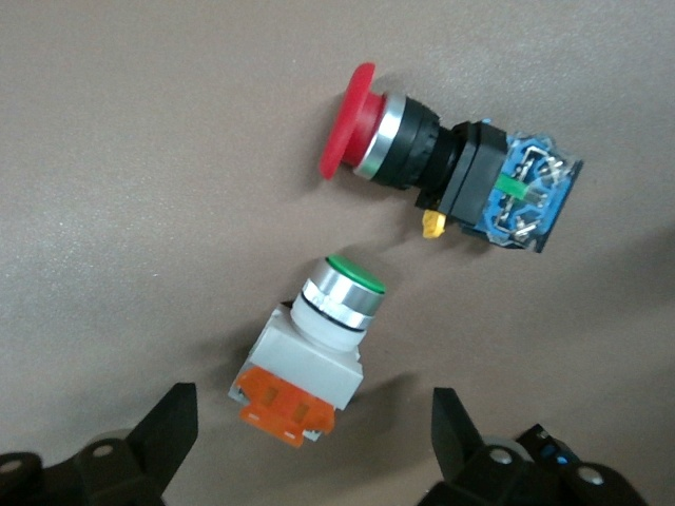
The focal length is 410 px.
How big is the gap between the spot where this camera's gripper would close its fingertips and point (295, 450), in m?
0.021

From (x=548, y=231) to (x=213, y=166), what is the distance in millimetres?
118

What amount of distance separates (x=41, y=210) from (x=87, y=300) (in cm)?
3.8

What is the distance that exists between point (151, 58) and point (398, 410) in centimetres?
16.4

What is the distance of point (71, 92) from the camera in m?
0.145

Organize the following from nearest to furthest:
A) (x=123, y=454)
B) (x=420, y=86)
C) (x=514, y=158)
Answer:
(x=123, y=454), (x=514, y=158), (x=420, y=86)

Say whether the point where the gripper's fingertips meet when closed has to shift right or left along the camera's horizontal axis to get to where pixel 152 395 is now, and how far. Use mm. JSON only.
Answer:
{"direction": "left", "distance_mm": 66}

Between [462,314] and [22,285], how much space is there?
0.172 metres

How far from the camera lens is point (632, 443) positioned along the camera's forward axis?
0.174 m

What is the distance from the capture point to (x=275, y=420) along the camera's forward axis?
0.137 m

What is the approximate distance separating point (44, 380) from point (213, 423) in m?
0.070

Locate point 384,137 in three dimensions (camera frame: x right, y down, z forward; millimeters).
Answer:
(13, -35, 120)

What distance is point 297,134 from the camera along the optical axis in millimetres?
150

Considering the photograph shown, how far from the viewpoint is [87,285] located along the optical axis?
15.7 centimetres

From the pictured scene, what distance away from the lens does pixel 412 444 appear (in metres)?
0.171

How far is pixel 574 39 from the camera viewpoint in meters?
0.147

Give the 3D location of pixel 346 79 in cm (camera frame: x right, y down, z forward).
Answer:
(0.2, -6.4, 14.7)

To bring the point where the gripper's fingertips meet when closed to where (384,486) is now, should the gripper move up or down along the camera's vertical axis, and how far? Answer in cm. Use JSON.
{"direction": "down", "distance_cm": 3.6}

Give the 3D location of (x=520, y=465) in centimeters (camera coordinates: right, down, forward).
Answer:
(4.5, 5.2, 10.1)

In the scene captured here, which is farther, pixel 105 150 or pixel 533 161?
pixel 105 150

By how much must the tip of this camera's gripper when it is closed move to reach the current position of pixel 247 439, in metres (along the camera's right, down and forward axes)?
(-0.028, 0.013, 0.004)

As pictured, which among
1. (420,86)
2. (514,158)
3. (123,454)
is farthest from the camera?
(420,86)

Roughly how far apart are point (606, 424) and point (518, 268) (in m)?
0.080

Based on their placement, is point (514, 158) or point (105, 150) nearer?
point (514, 158)

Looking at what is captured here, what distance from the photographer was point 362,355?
0.164 meters

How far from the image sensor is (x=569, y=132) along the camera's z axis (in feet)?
0.499
